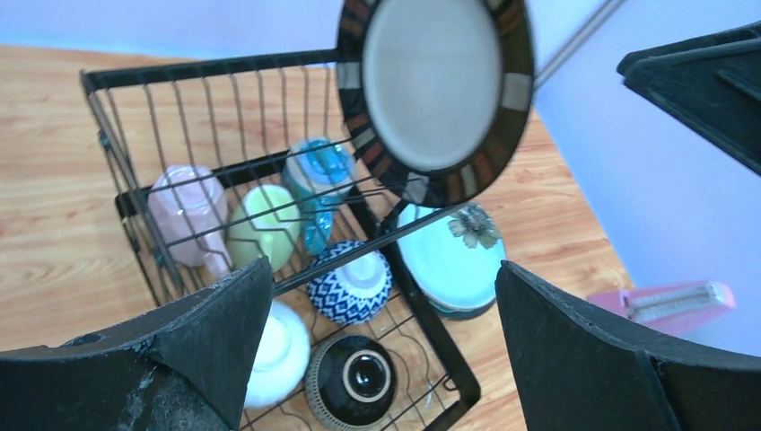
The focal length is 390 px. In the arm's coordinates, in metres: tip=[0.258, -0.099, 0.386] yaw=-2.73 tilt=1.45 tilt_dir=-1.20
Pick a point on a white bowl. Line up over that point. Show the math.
White bowl: at (281, 363)
Where the gripper would land: (275, 379)
Gap right in the image ≈ 0.002 m
Gap up in the image ≈ 0.014 m
Image right, in the arm's axes = (cos(yaw), sin(yaw)) = (cos(-2.73), sin(-2.73)) = (-0.916, -0.400)
Image up, in the arm's axes = (-sin(yaw), cos(yaw)) = (0.400, -0.916)
Move = gap right × image right + gap up × image up = 0.002 × (-0.916, -0.400) + 0.014 × (0.400, -0.916) = (0.004, -0.014) m
Target = tip + move = (0.258, -0.099) + (0.004, -0.014) = (0.262, -0.113) m
Distance to move = √(0.004² + (-0.014)²) = 0.015 m
Already lined up (within 0.02 m)? 0.015 < 0.02, so yes
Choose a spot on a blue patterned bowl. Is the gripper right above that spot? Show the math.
Blue patterned bowl: at (347, 292)
Where the gripper would land: (275, 379)
Gap right in the image ≈ 0.070 m
Gap up in the image ≈ 0.106 m
Image right, in the arm's axes = (cos(yaw), sin(yaw)) = (cos(-2.73), sin(-2.73)) = (-0.916, -0.400)
Image up, in the arm's axes = (-sin(yaw), cos(yaw)) = (0.400, -0.916)
Move = gap right × image right + gap up × image up = 0.070 × (-0.916, -0.400) + 0.106 × (0.400, -0.916) = (-0.022, -0.125) m
Target = tip + move = (0.258, -0.099) + (-0.022, -0.125) = (0.236, -0.224) m
Distance to move = √((-0.022)² + (-0.125)²) = 0.127 m
Lined up (within 0.02 m)? 0.127 ≥ 0.02, so no
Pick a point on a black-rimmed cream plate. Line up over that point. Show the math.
Black-rimmed cream plate: at (434, 67)
Where the gripper would land: (275, 379)
Gap right in the image ≈ 0.062 m
Gap up in the image ≈ 0.213 m
Image right, in the arm's axes = (cos(yaw), sin(yaw)) = (cos(-2.73), sin(-2.73)) = (-0.916, -0.400)
Image up, in the arm's axes = (-sin(yaw), cos(yaw)) = (0.400, -0.916)
Move = gap right × image right + gap up × image up = 0.062 × (-0.916, -0.400) + 0.213 × (0.400, -0.916) = (0.028, -0.220) m
Target = tip + move = (0.258, -0.099) + (0.028, -0.220) = (0.286, -0.319) m
Distance to move = √(0.028² + (-0.220)²) = 0.222 m
Already lined up (within 0.02 m)? 0.222 ≥ 0.02, so no
